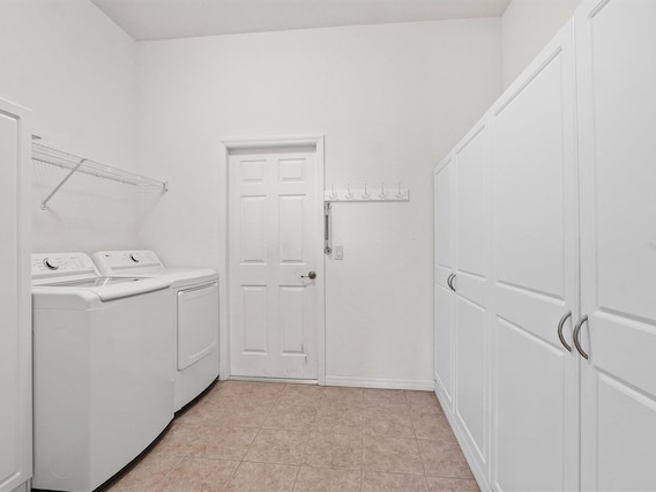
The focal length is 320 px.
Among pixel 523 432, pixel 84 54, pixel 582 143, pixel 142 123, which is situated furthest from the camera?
pixel 142 123

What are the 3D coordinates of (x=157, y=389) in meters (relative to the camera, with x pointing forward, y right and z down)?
(1.87, -1.00, 0.84)

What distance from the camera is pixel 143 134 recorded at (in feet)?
9.37

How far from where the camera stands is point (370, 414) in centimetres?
225

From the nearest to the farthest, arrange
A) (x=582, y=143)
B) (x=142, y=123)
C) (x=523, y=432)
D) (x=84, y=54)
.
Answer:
(x=582, y=143), (x=523, y=432), (x=84, y=54), (x=142, y=123)

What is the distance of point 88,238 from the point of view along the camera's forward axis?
7.75 ft

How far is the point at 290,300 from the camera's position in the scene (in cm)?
281

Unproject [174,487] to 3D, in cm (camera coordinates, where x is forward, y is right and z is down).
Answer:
(153, -74, 116)

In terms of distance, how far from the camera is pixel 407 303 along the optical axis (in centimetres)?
266

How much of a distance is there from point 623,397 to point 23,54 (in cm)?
315

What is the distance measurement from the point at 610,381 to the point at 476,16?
285cm

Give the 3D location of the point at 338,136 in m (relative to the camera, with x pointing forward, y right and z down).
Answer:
(2.69, 0.09, -0.91)

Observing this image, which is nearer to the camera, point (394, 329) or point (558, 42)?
point (558, 42)

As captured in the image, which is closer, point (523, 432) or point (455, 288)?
point (523, 432)

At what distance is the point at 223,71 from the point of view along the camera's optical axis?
2792 millimetres

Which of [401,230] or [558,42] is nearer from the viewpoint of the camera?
[558,42]

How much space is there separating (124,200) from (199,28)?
5.20 ft

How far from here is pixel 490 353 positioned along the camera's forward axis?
1.41 meters

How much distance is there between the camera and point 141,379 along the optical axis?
1719 millimetres

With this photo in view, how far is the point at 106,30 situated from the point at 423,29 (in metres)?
2.54

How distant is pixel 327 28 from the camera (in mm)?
2693

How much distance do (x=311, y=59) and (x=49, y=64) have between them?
6.05 feet

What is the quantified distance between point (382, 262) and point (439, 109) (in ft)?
4.33
